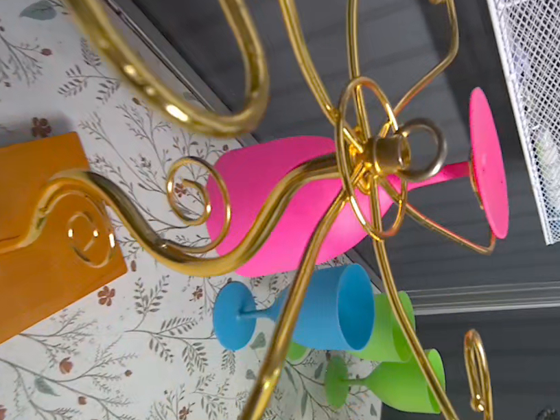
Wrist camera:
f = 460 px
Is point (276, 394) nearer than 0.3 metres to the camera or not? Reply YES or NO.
NO

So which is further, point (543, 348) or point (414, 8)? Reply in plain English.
Comparing how far point (543, 348) and point (414, 8) are from the camera, the farther is point (543, 348).

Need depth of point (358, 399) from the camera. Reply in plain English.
The estimated depth of point (358, 399) from the camera is 0.787 metres.

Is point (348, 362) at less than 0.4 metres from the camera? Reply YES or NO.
NO

